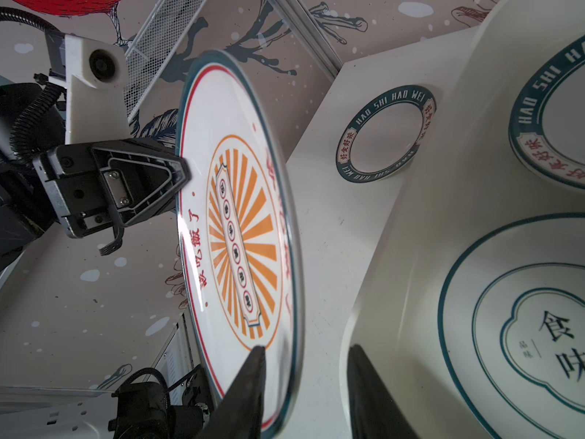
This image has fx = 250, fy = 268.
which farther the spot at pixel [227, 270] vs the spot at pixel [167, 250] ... the spot at pixel [167, 250]
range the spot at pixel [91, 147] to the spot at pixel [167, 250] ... 19.1 inches
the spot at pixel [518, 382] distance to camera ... 7.1 inches
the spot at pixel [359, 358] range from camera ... 3.3 inches
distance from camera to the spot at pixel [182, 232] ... 8.5 inches
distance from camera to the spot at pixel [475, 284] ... 8.6 inches
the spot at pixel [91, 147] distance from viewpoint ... 7.9 inches
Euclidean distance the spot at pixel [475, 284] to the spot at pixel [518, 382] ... 2.9 inches
